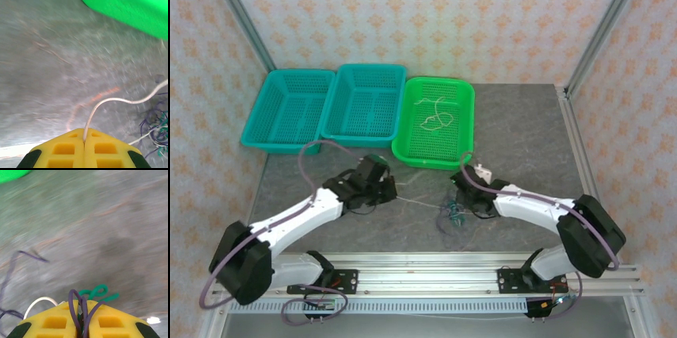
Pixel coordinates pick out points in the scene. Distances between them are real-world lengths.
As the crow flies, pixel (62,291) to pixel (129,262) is 6.4 centimeters.
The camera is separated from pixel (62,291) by 12.9 centimeters.
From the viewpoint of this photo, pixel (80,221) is 12.4 centimeters away.
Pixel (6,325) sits 14.2 centimeters from the camera.
